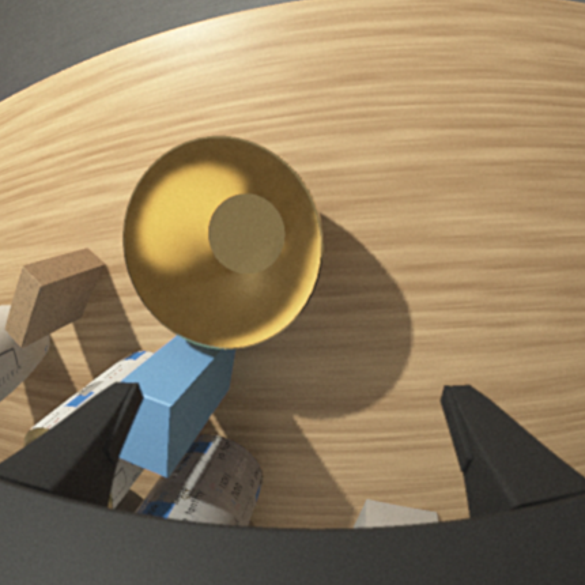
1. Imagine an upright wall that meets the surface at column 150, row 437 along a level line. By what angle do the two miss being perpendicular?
About 0°.
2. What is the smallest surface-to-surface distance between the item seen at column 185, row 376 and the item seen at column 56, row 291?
About 0.085 m.
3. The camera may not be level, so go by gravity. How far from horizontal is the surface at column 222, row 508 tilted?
About 90°.
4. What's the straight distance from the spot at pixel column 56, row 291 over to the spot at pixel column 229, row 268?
About 0.119 m.
